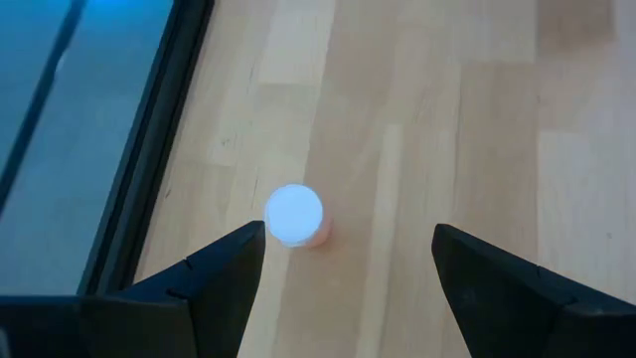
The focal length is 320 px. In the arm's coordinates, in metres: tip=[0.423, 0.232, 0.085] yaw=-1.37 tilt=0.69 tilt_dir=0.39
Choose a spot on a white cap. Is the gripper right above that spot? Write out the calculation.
White cap: pixel (295, 216)
Where the gripper would land: (360, 260)
Error right in the image ≈ -0.025 m
Error up in the image ≈ 0.013 m
Image right, in the arm's axes = (cos(yaw), sin(yaw)) = (cos(-1.37), sin(-1.37)) = (0.199, -0.980)
Image up, in the arm's axes = (-sin(yaw), cos(yaw)) = (0.980, 0.199)
Move = error right × image right + error up × image up = -0.025 × (0.199, -0.980) + 0.013 × (0.980, 0.199) = (0.008, 0.027) m
Target = tip + move = (0.423, 0.232) + (0.008, 0.027) = (0.431, 0.259) m
Distance to move = √(0.008² + 0.027²) = 0.028 m
Lined up (within 0.02 m)? 0.028 ≥ 0.02, so no
